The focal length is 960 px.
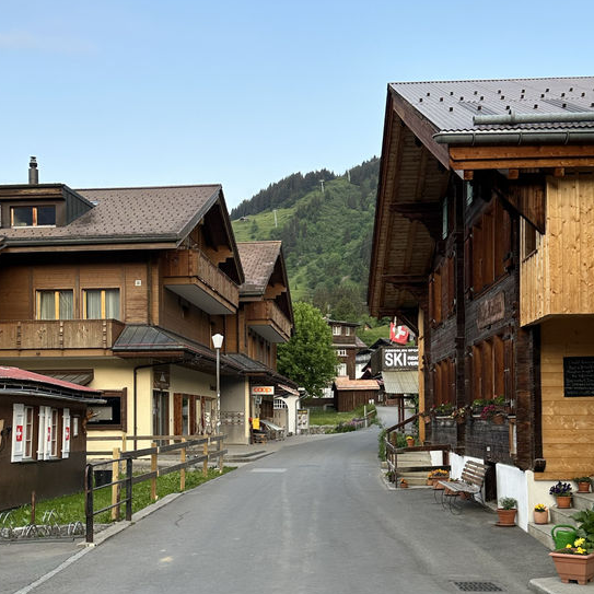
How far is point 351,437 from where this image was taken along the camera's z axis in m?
59.9

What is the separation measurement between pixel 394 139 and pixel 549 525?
9478 mm

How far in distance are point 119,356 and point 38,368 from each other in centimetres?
338

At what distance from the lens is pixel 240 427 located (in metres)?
47.7

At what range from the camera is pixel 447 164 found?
13.4 m

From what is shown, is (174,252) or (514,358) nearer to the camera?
(514,358)

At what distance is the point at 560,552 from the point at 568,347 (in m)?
5.16

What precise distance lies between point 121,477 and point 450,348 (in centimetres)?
878

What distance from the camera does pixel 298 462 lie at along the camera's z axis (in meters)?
33.5

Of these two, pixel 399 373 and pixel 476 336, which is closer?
pixel 476 336

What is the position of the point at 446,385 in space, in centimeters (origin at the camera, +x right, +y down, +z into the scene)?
(393, 233, 2520)

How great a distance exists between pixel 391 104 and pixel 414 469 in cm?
900

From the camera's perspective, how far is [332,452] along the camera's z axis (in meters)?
40.6

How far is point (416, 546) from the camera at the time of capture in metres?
13.4

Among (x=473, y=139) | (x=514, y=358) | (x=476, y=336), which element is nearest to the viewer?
(x=473, y=139)

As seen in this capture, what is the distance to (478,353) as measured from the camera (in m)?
20.3

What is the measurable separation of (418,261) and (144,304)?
976 cm

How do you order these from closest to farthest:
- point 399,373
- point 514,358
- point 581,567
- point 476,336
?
point 581,567, point 514,358, point 476,336, point 399,373

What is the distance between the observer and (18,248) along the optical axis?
107 feet

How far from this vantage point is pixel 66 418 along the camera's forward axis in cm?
2039

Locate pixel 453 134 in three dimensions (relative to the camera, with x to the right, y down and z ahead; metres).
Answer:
(2.10, -2.18, 12.85)

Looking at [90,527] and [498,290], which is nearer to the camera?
[90,527]

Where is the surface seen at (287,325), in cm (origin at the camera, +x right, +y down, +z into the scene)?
(-59, 170, 5762)
